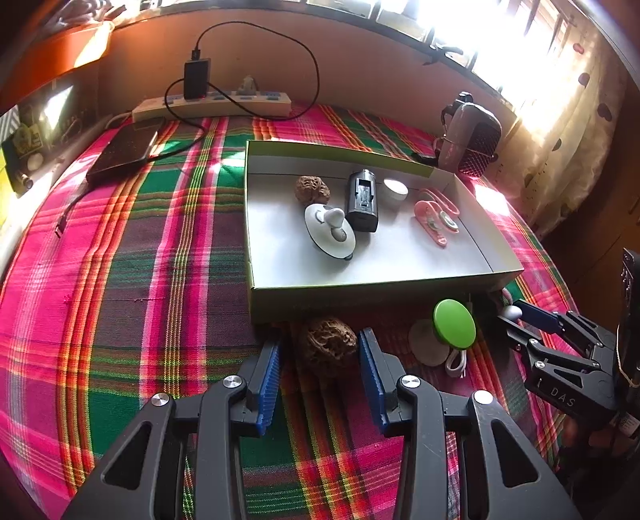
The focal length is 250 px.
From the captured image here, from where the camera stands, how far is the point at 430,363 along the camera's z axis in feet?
0.451

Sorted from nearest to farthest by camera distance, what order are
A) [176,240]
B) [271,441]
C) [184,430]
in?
[184,430] < [271,441] < [176,240]

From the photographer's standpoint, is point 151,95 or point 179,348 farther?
point 151,95

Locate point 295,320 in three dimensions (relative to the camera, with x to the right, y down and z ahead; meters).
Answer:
(-0.014, 0.027, 0.134)

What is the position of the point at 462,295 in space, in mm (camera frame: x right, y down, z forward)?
(114, 18, 172)

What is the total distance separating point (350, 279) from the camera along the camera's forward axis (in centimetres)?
16.3

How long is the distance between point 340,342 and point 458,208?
0.790ft

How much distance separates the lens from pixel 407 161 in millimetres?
230

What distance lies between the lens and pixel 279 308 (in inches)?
4.68

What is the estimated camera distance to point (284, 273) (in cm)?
15.3

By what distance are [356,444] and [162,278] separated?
14.7 cm

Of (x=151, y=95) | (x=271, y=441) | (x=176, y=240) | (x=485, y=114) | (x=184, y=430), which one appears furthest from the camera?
(x=151, y=95)

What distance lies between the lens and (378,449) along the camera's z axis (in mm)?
102

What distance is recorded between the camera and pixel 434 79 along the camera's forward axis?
387 millimetres

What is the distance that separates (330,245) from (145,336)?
4.92 inches

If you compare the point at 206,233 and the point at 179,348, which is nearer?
the point at 179,348

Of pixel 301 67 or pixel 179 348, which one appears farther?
pixel 301 67

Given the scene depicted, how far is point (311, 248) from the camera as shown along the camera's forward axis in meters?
0.171

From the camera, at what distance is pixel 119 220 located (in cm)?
14.6

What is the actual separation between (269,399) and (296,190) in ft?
0.491

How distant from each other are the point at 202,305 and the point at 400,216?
18.7cm

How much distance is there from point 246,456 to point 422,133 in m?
0.638

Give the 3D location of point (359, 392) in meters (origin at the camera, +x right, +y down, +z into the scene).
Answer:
(0.022, 0.065, 0.121)
